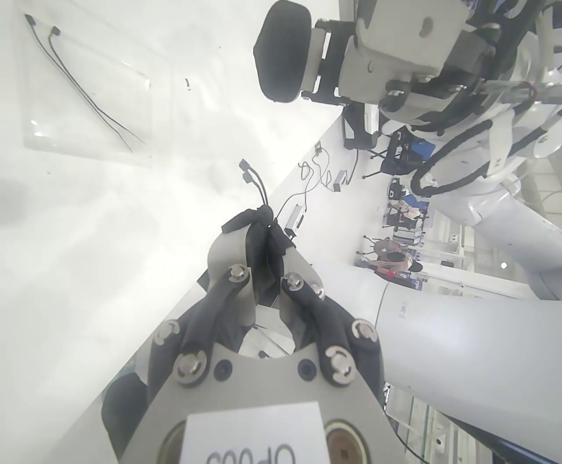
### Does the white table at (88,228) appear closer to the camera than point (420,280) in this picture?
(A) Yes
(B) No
(A)

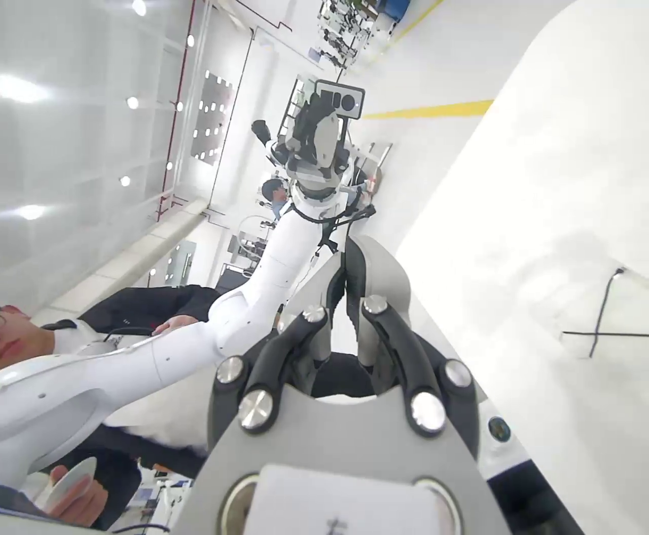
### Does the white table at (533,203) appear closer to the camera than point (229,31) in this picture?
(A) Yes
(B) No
(A)

